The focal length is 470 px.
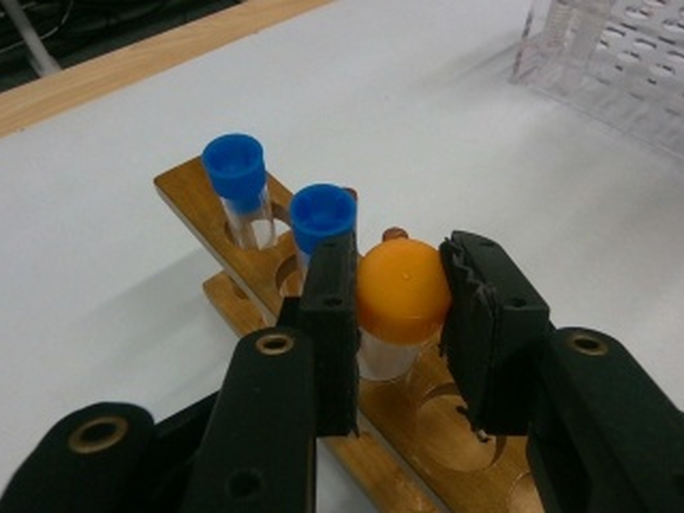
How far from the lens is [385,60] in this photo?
380 millimetres

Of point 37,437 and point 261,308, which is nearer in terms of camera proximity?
point 261,308

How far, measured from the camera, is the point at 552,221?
0.268m

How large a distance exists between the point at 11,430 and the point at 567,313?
263mm

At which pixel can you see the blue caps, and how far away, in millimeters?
(321, 214), 105 millimeters

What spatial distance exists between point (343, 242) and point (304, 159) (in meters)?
0.221

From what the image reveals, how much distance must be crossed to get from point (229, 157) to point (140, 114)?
0.255 m

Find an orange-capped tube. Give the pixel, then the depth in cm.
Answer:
(400,298), 8.6 cm

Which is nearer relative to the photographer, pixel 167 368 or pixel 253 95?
pixel 167 368

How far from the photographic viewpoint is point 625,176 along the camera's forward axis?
0.290 m

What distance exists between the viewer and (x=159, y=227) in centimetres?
27.5

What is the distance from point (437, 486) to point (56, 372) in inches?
7.58

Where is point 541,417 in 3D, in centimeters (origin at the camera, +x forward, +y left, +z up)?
(6.5, -2.9, -2.3)

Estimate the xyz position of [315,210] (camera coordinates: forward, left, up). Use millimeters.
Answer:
(106, 6, 10)

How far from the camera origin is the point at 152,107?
34.8cm

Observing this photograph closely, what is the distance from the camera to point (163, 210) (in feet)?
0.927

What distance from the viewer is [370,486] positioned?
173mm

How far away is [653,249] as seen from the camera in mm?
254
